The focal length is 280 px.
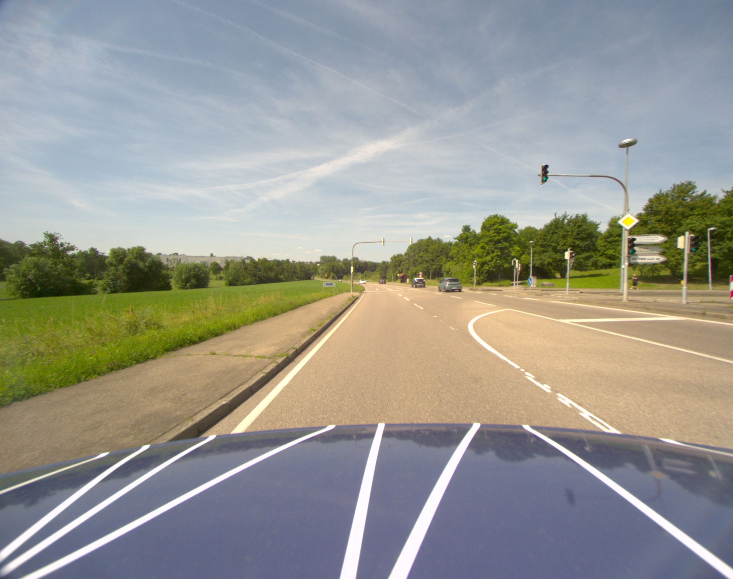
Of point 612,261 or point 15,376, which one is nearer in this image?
point 15,376

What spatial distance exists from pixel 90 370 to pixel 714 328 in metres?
14.2

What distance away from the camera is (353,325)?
34.6 ft

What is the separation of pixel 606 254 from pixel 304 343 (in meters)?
74.6

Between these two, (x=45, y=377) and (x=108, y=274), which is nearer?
(x=45, y=377)

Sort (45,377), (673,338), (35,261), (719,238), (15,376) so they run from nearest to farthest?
1. (45,377)
2. (15,376)
3. (673,338)
4. (719,238)
5. (35,261)

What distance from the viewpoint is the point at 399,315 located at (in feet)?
41.0

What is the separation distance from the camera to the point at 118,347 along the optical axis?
6215 millimetres

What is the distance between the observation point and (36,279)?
60.2 metres

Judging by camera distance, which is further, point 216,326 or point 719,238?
point 719,238

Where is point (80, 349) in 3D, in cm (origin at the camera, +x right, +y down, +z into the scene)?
(-597, 125, 631)

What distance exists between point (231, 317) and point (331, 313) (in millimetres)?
4046

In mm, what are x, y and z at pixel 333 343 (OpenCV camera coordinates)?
(-828, 1439, 7582)

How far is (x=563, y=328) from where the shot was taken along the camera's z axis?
8.12 meters

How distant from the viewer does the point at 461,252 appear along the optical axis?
56.9 meters

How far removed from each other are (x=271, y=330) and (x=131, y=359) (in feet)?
12.4

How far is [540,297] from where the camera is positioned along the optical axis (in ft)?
63.8

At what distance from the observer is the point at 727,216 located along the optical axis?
2871 centimetres

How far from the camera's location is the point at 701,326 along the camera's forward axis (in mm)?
7606

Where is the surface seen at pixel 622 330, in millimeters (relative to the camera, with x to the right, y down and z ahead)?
(7193, 1158, 7498)

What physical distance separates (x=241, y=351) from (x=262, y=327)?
3.04 metres

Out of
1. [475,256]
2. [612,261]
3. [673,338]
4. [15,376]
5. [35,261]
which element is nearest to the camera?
[15,376]

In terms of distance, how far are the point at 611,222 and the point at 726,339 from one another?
71509 mm
